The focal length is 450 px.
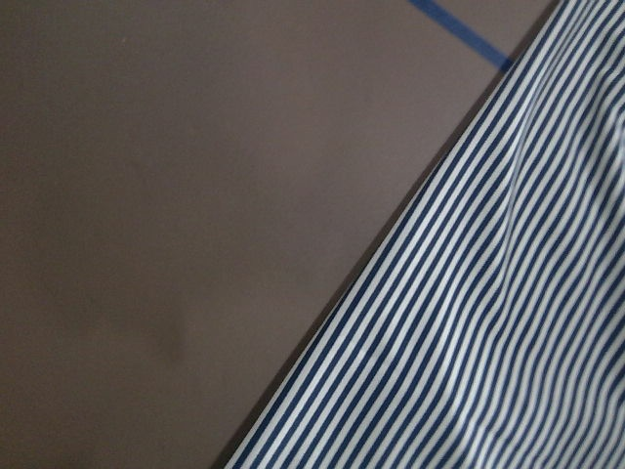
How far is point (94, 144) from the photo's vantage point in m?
0.225

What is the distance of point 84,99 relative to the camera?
0.226m

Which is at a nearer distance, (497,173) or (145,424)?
(145,424)

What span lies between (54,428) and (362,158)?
204mm

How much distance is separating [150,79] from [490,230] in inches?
8.07

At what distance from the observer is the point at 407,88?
0.262 m

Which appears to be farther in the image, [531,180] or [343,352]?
[531,180]

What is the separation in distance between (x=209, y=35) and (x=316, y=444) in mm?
221

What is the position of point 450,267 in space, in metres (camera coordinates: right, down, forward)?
(0.079, 0.017, 0.261)

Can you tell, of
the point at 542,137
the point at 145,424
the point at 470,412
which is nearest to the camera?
the point at 145,424

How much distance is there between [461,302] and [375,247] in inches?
2.41

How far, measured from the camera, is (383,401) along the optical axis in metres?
0.246

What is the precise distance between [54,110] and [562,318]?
12.01 inches

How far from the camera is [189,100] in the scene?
0.772 ft

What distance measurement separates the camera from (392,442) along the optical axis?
0.246 m

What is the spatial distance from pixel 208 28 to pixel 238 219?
10.2cm

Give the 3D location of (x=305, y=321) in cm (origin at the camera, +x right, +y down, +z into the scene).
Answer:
(-0.4, 4.5, 23.9)

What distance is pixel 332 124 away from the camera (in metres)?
0.251

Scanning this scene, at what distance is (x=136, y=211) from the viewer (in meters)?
0.227

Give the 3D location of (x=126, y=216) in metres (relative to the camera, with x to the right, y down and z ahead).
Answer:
(-0.093, -0.010, 0.226)

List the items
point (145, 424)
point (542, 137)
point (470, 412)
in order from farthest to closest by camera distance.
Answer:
point (542, 137)
point (470, 412)
point (145, 424)

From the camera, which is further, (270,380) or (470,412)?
(470,412)

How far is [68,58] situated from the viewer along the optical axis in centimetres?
22.6
